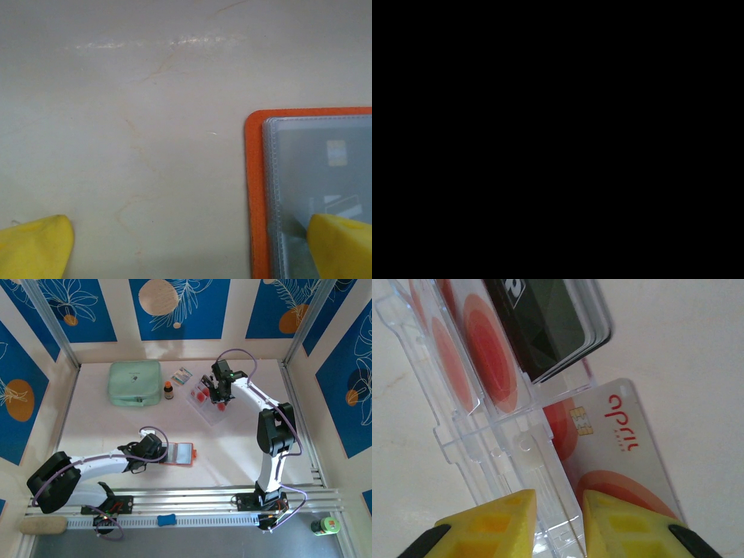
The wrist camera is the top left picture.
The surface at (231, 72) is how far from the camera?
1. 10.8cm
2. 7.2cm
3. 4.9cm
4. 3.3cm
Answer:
1
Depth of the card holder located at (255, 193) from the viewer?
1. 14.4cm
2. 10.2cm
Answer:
2
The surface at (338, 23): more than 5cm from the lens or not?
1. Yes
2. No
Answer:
1
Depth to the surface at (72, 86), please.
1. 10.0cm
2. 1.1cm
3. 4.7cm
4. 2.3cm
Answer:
1
